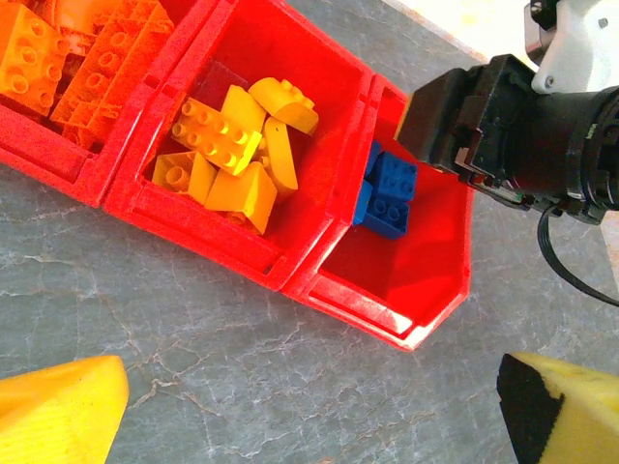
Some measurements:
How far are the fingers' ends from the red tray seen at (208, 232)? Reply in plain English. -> It measures 0.152 m.
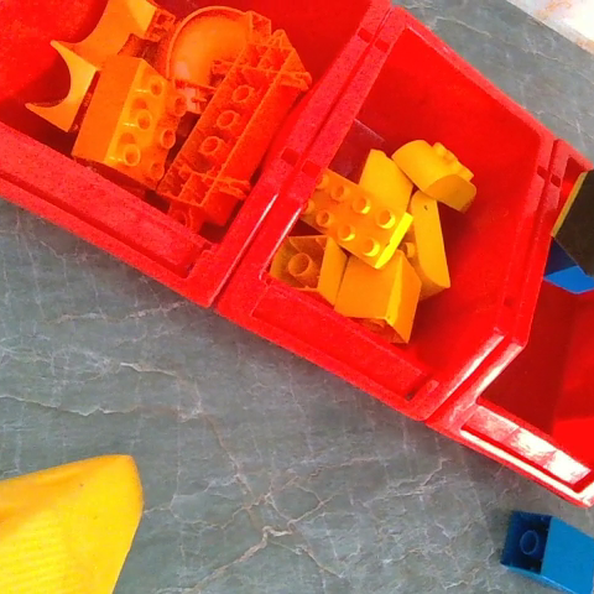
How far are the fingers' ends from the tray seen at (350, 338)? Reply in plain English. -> It measures 0.136 m.
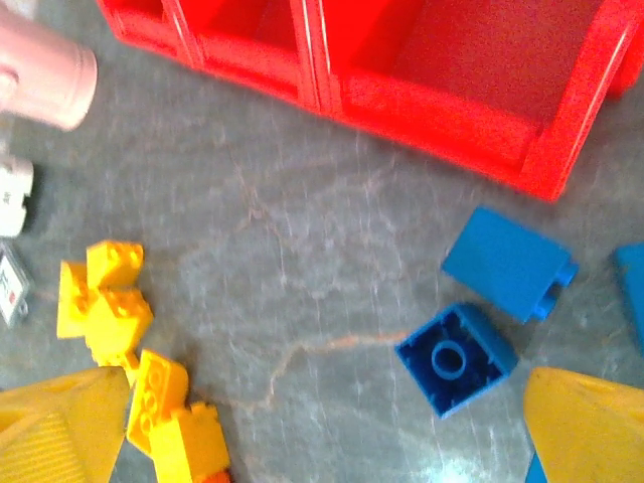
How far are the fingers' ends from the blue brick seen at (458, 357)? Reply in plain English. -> It measures 0.085 m.
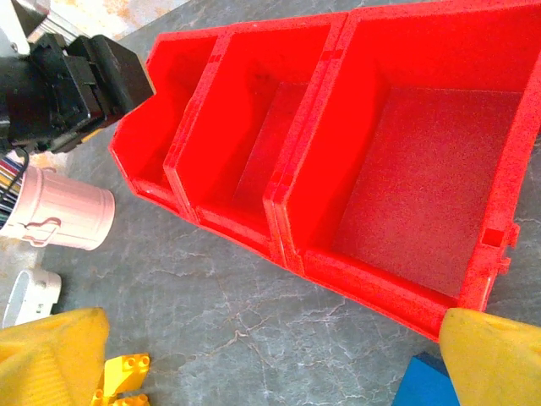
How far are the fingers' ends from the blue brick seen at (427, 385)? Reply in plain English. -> It measures 0.133 m.
